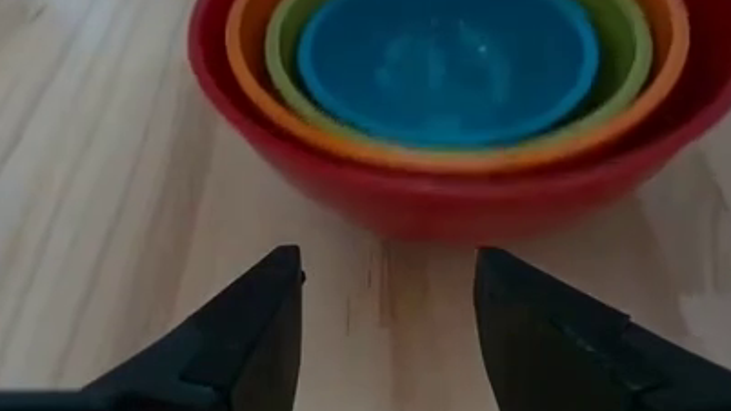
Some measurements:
Question: I want to know how far the spot at (115, 179) is from the camera. Use m. Number only.
Answer: 0.364

Question: Estimate the true distance between the spot at (439, 395) and the spot at (115, 179). Use m. Number only.
Answer: 0.235

Question: depth of the spot at (513, 364)
Use m. Number only.
Answer: 0.090

